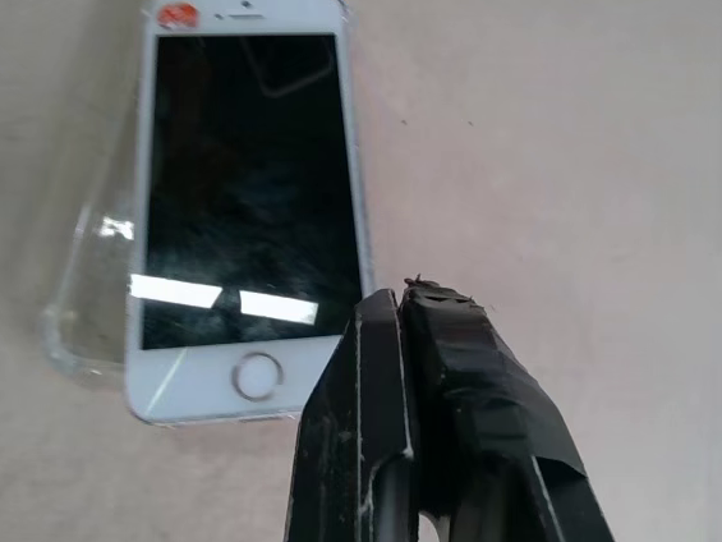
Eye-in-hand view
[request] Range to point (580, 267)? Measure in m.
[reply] 0.162
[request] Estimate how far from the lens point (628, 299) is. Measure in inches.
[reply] 6.4
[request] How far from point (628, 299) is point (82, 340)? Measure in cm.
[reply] 15.9
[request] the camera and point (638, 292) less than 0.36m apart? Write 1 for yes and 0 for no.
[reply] 1
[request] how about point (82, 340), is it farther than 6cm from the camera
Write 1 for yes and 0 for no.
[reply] 1
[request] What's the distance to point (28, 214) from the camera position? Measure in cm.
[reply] 12.5
